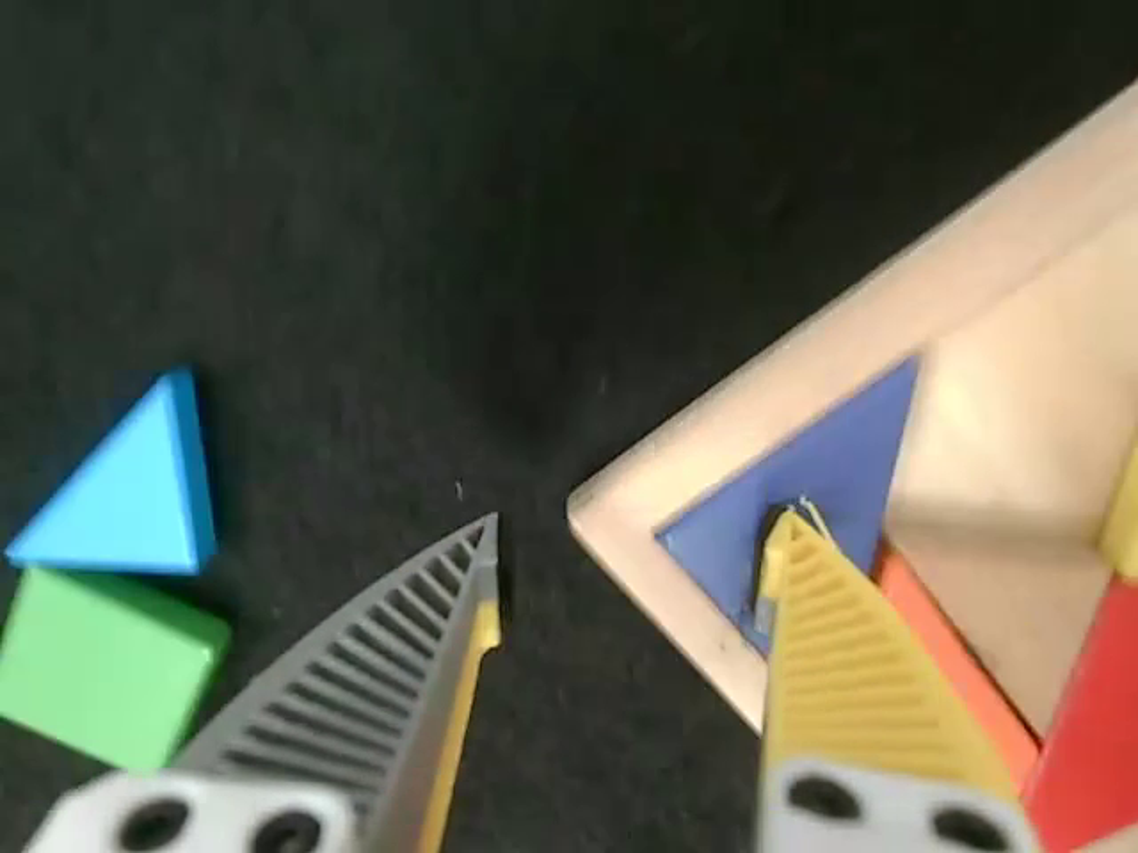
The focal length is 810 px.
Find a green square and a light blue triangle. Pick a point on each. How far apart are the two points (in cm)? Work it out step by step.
Green square: at (98, 660), depth ≈ 14.1 cm
Light blue triangle: at (134, 489), depth ≈ 13.1 cm
Gap across the image ≈ 3.3 cm
Depth gap = 14.1 - 13.1 = 1.0 cm
Distance = sqrt(gap across the image^2 + depth gap^2) = sqrt(3.3^2 + 1.0^2) = 3.4 cm
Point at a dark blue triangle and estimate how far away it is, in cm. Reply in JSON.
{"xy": [854, 478], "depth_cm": 12.3}
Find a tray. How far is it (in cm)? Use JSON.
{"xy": [713, 454], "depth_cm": 12.2}
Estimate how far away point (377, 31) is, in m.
0.112
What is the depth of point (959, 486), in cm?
12.3
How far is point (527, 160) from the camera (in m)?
0.116
